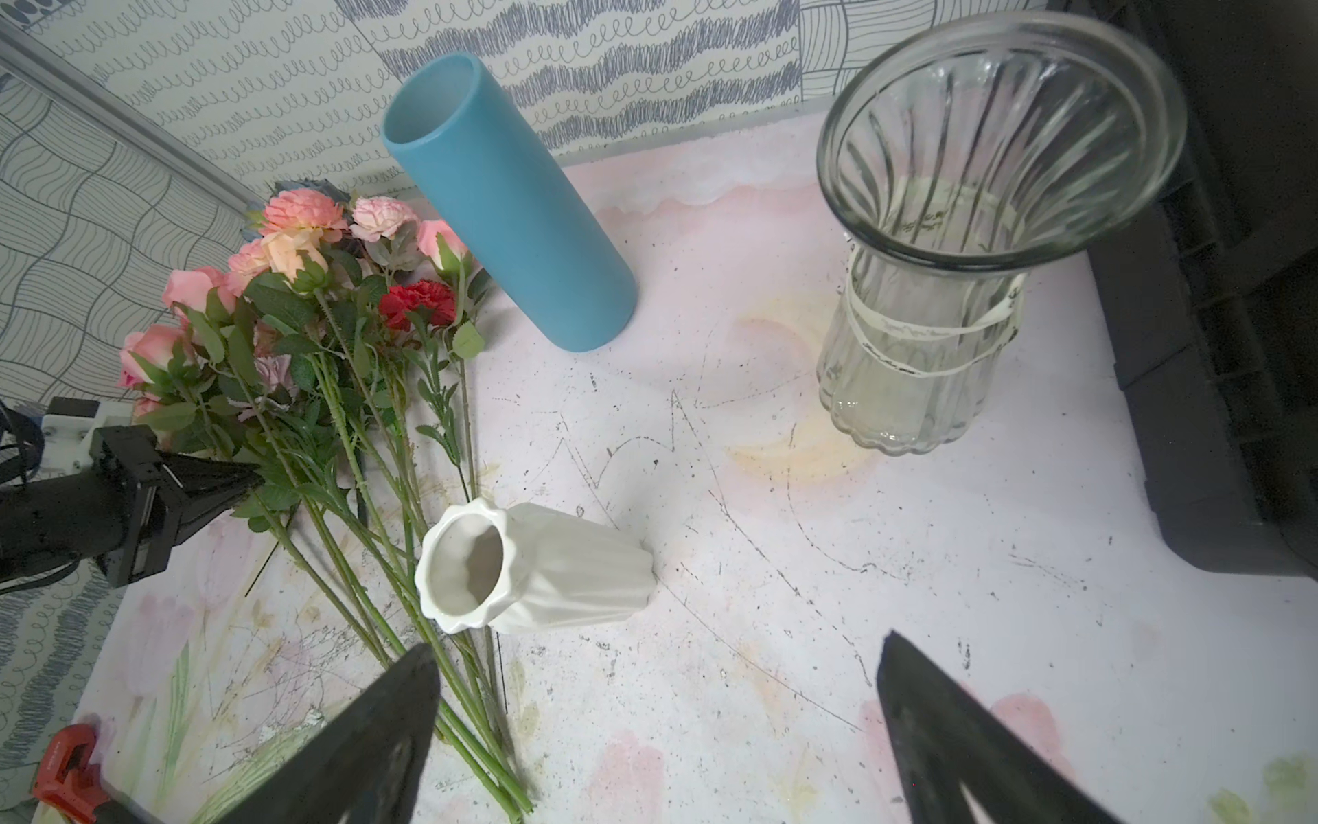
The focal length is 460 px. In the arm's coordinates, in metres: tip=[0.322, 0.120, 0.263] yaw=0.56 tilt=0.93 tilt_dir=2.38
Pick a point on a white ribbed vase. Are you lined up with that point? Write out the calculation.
White ribbed vase: at (564, 563)
Where the gripper would land if lowered vertically: (770, 640)
Error right in the image: about -0.082 m
Error up in the image: about 0.033 m
Image right, in the arm's axes = (cos(yaw), sin(yaw)) = (cos(0.56), sin(0.56)) = (0.847, 0.531)
Image up, in the arm's axes = (-sin(yaw), cos(yaw)) = (-0.531, 0.847)
Move = error right * image right + error up * image up = -0.082 * (0.847, 0.531) + 0.033 * (-0.531, 0.847) = (-0.087, -0.016) m
New position = tip + move = (0.322, 0.120) + (-0.087, -0.016) = (0.235, 0.104) m
Length of the move = sqrt((-0.087)^2 + (-0.016)^2) = 0.088 m
Lined up (within 0.02 m)? 0.088 >= 0.02, so no
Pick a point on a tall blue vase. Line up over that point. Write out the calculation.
Tall blue vase: at (506, 200)
Where the gripper would land if lowered vertically: (770, 640)
Error right in the image: about -0.122 m
Error up in the image: about 0.233 m
Image right, in the arm's axes = (cos(yaw), sin(yaw)) = (cos(0.56), sin(0.56)) = (0.847, 0.531)
Image up, in the arm's axes = (-sin(yaw), cos(yaw)) = (-0.531, 0.847)
Move = error right * image right + error up * image up = -0.122 * (0.847, 0.531) + 0.233 * (-0.531, 0.847) = (-0.227, 0.133) m
New position = tip + move = (0.322, 0.120) + (-0.227, 0.133) = (0.095, 0.253) m
Length of the move = sqrt((-0.227)^2 + 0.133^2) = 0.263 m
Already lined up (within 0.02 m)? 0.263 >= 0.02, so no
